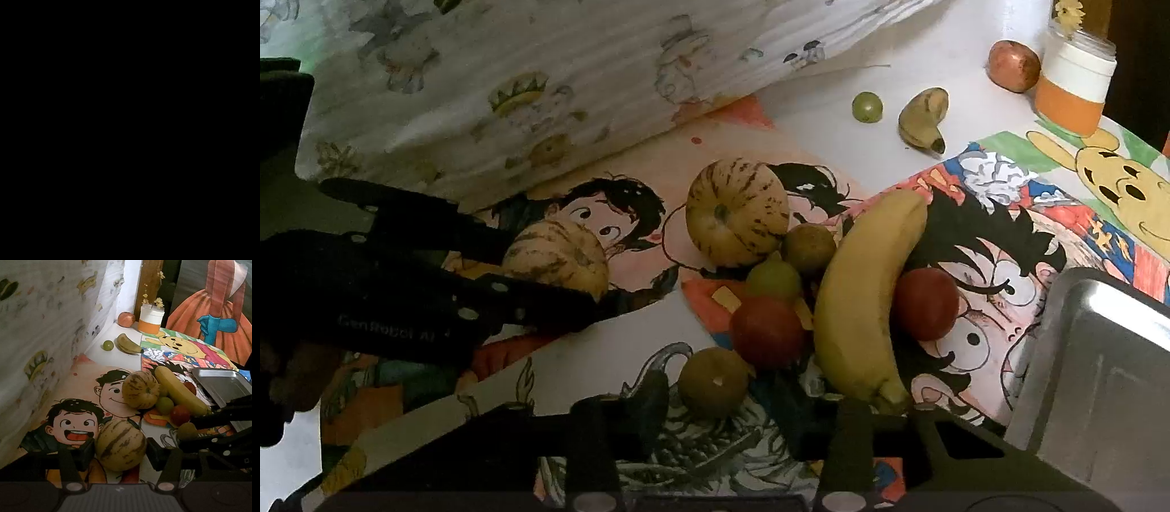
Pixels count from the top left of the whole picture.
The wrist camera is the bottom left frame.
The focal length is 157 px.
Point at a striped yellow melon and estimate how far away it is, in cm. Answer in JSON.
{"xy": [121, 445], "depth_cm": 12.3}
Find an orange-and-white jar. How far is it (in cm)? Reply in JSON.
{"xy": [151, 319], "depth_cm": 45.6}
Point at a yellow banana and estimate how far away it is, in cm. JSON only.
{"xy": [179, 391], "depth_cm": 22.7}
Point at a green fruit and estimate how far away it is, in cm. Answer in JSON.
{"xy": [108, 345], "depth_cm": 34.7}
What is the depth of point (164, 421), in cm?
21.2
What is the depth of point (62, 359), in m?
0.178
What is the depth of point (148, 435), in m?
0.192
